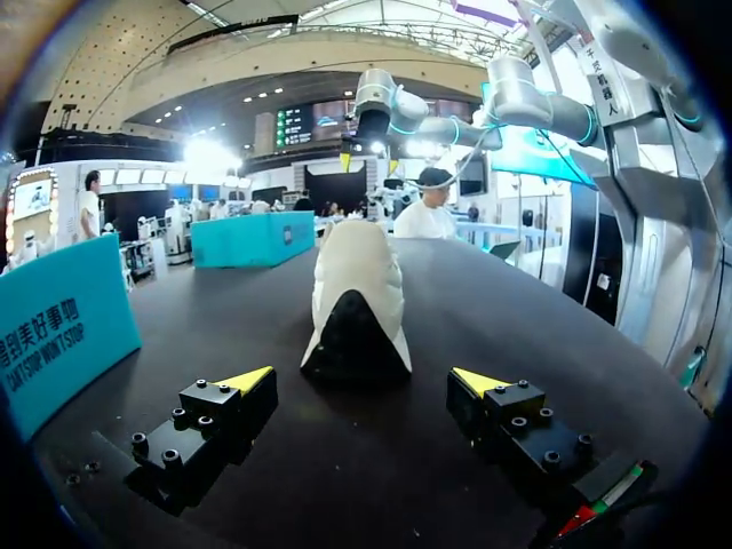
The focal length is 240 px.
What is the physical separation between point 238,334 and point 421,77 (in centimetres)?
660.4

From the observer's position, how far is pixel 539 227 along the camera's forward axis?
9.549ft

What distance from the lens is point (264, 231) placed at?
56.5cm

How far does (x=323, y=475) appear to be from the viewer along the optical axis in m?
0.100

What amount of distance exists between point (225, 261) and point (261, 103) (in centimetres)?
620.0

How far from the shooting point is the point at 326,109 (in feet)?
16.002

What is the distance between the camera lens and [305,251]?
81.4cm

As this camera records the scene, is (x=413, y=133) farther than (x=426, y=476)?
Yes

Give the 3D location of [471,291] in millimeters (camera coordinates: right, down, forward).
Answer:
(188, 19, 391)

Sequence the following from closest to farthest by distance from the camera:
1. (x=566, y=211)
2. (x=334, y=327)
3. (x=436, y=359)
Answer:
(x=334, y=327) < (x=436, y=359) < (x=566, y=211)

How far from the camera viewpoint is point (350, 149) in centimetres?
47.9

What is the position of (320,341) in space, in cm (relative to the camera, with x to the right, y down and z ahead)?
(-3.2, 4.5, 17.3)

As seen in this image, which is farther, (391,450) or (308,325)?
(308,325)

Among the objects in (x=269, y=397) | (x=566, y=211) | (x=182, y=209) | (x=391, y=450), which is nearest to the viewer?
(x=269, y=397)

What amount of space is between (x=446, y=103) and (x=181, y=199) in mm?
7026

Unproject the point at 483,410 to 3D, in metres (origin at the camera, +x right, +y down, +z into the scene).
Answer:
(0.039, 0.042, 0.063)

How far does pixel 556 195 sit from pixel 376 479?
359.9 cm

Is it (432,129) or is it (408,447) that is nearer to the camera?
(408,447)

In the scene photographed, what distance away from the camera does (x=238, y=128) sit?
4.656 meters

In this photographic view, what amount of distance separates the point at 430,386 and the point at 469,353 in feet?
0.213

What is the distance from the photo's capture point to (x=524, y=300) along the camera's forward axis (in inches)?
13.44

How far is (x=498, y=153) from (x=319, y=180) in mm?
5351

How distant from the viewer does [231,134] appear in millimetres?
4686
